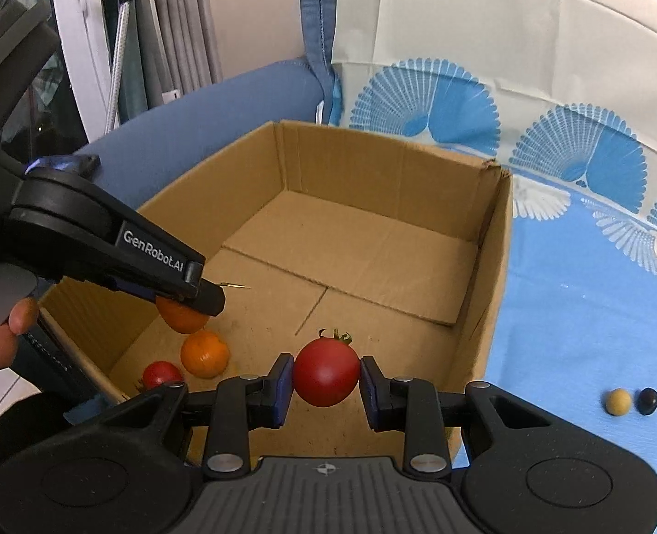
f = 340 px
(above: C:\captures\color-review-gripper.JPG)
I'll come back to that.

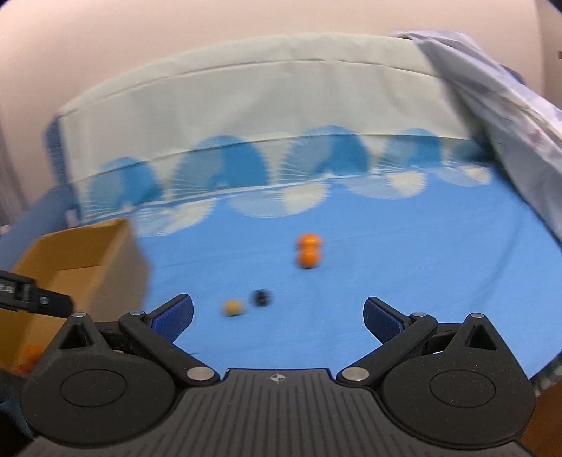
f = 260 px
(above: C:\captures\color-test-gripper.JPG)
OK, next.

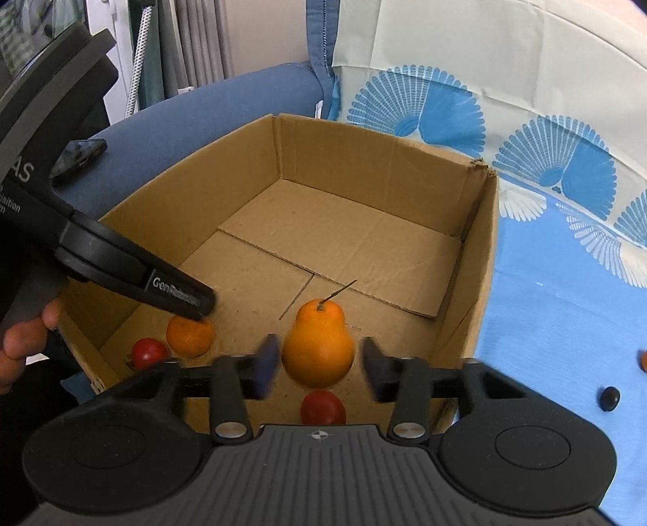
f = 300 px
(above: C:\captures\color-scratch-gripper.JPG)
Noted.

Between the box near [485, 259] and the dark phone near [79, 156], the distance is 37.5 cm.
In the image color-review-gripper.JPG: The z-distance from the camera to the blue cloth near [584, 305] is 32.0 cm.
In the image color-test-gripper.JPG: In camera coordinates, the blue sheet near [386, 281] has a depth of 40.6 cm.
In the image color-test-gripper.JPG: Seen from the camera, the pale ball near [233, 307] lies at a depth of 38.6 cm.
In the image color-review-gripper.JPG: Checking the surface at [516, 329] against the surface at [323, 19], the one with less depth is the surface at [516, 329].
